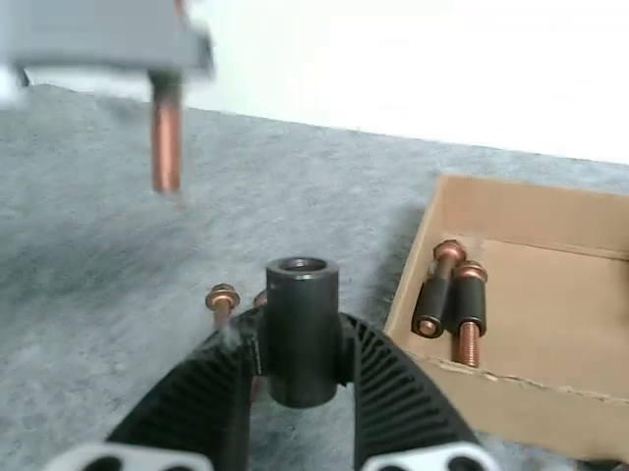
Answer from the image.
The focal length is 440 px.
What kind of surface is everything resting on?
A mottled grey surface.
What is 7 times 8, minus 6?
50
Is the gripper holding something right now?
Yes, a dark cylinder.
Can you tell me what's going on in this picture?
A gripper holds a dark hollow cylinder upright while a copper-colored bolt hangs blurred at the upper left, with more bolts lying nearby and two fitted with dark sleeves in an open box on the right.
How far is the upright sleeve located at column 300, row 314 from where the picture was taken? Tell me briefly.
About 10.8cm.
